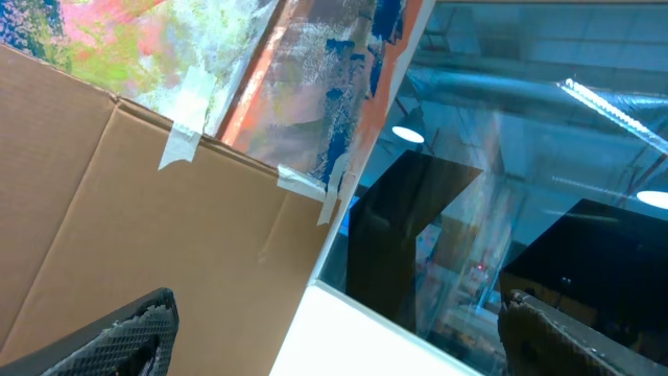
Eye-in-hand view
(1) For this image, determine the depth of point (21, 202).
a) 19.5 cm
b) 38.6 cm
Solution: b
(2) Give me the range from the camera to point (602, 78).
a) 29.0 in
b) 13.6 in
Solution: a
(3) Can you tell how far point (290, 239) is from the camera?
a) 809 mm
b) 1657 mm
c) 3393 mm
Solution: a
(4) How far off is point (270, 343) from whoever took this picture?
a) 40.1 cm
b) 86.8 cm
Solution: b
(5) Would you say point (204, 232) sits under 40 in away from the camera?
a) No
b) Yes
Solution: b
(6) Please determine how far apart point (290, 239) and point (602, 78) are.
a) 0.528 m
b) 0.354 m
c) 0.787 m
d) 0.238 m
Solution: c
